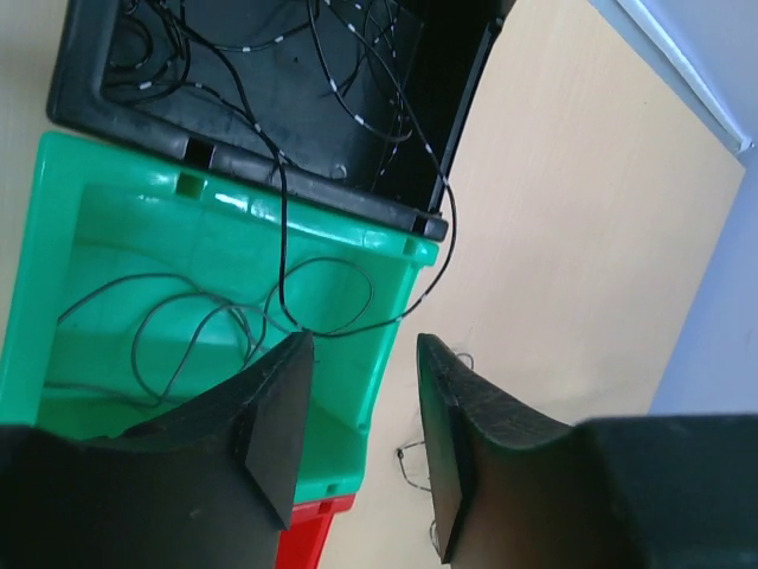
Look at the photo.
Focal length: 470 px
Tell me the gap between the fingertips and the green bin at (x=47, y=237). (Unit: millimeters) 90 millimeters
